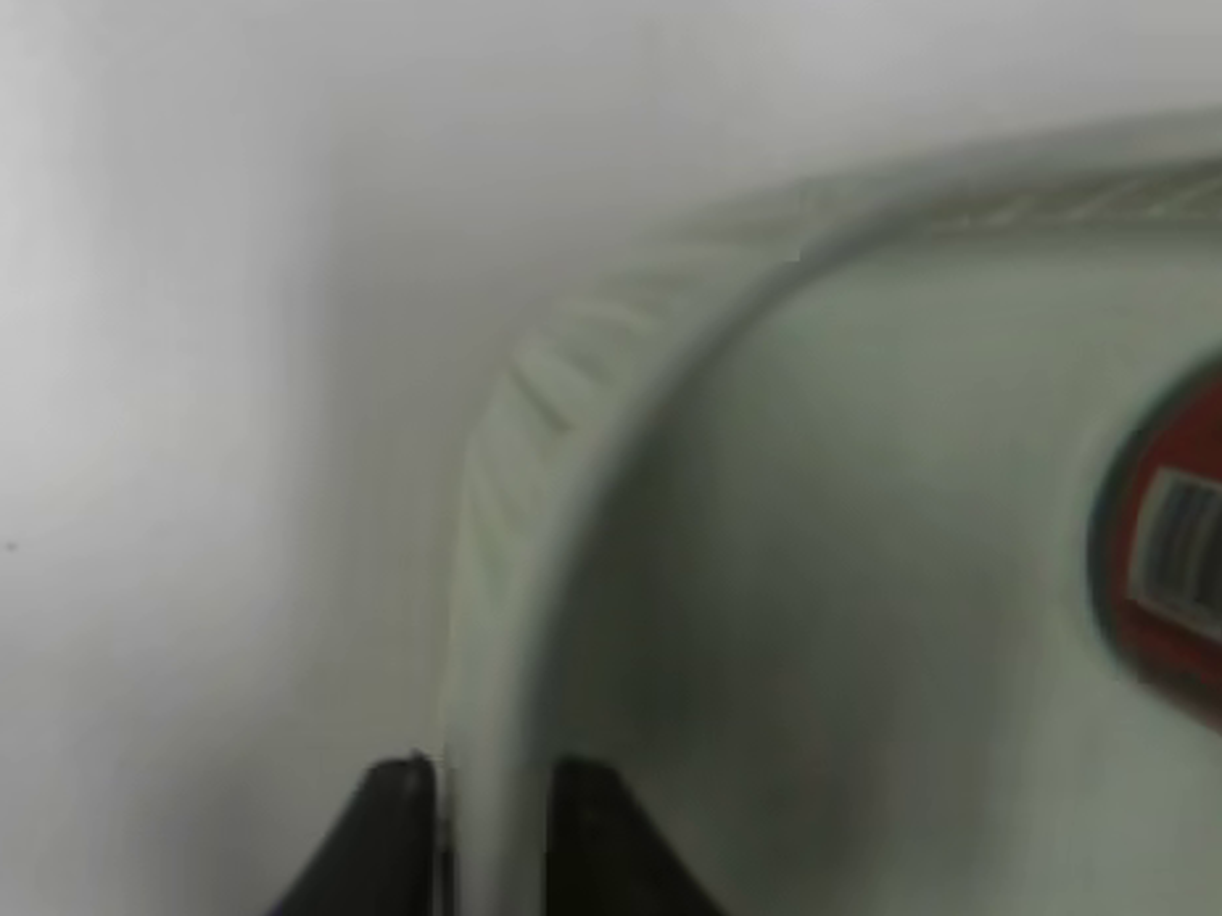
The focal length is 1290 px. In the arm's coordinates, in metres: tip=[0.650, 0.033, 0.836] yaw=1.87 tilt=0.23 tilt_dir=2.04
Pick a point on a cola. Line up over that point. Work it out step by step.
Cola: pixel (1215, 560)
Where the gripper would land: (389, 628)
Error right in the picture ≈ 0.094 m
Error up in the picture ≈ 0.015 m
Picture right, in the arm's axes = (cos(yaw), sin(yaw)) = (cos(1.87), sin(1.87)) = (-0.295, 0.956)
Picture up, in the arm's axes = (-sin(yaw), cos(yaw)) = (-0.956, -0.295)
Move = error right × picture right + error up × picture up = 0.094 × (-0.295, 0.956) + 0.015 × (-0.956, -0.295) = (-0.042, 0.085) m
New position = tip + move = (0.650, 0.033) + (-0.042, 0.085) = (0.608, 0.118) m
Length of the move = √((-0.042)² + 0.085²) = 0.095 m
Lined up to begin with (within 0.02 m)? 0.095 ≥ 0.02, so no
